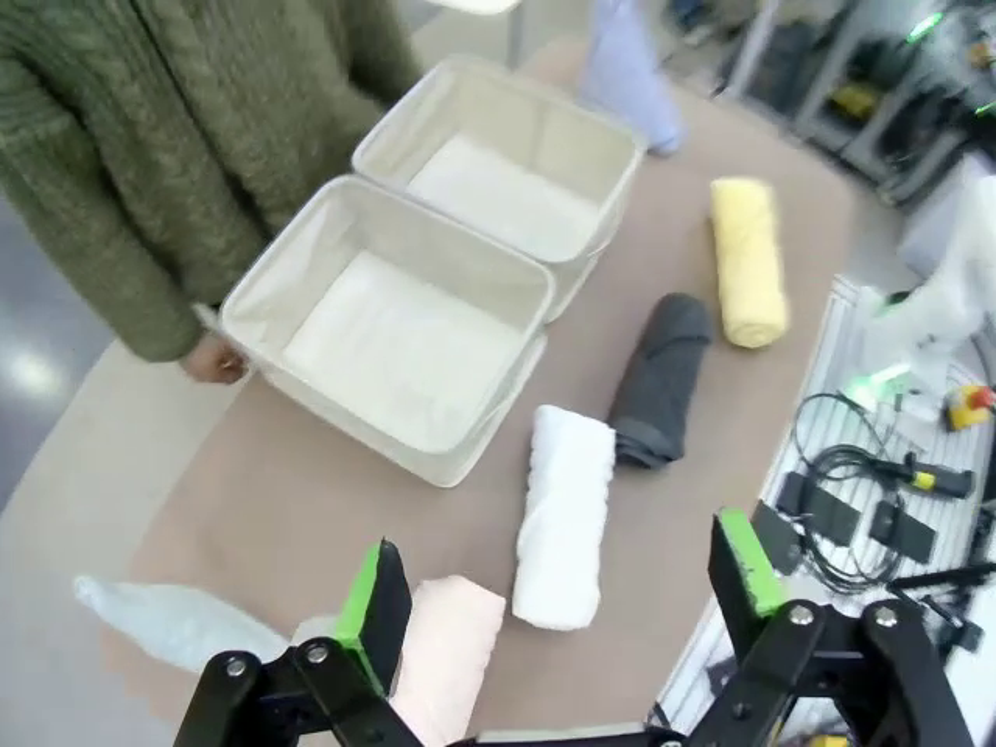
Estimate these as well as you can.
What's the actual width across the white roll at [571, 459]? A gripper closing on the white roll at [571, 459] needs an opening of about 79mm.
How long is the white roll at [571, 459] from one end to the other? The physical length of the white roll at [571, 459] comes to roughly 211mm.
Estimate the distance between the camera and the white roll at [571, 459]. The camera is separated from the white roll at [571, 459] by 543mm.
